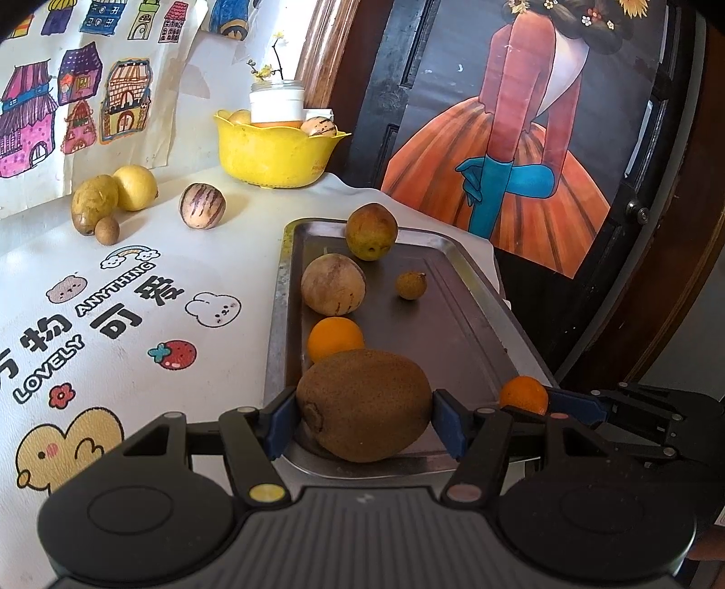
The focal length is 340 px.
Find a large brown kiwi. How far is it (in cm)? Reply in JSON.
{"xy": [366, 403], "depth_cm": 12.5}
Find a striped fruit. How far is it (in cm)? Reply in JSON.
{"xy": [202, 205], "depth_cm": 28.5}
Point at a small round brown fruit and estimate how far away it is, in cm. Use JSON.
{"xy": [107, 228], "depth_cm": 23.2}
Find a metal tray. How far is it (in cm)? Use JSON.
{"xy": [454, 330], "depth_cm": 27.2}
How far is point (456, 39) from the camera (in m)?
0.549
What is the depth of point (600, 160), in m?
0.628
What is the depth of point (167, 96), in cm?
31.5
